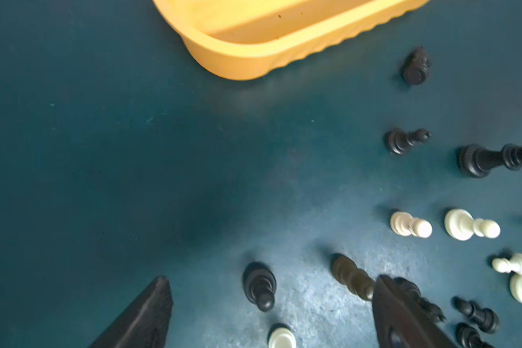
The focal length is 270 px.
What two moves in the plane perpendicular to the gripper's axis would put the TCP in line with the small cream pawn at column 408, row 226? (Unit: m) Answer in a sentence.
In the end effector's frame, pointing the fingers straight at the small cream pawn at column 408, row 226 calls for a shift of 0.095 m to the right and 0.042 m down.
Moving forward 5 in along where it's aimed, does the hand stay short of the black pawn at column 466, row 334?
No.
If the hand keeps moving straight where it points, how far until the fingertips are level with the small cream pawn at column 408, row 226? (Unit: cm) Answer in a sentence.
The small cream pawn at column 408, row 226 lies ahead of the gripper tips, along the gripper axis, by 8.0 cm.
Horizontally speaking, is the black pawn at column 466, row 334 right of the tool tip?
Yes.
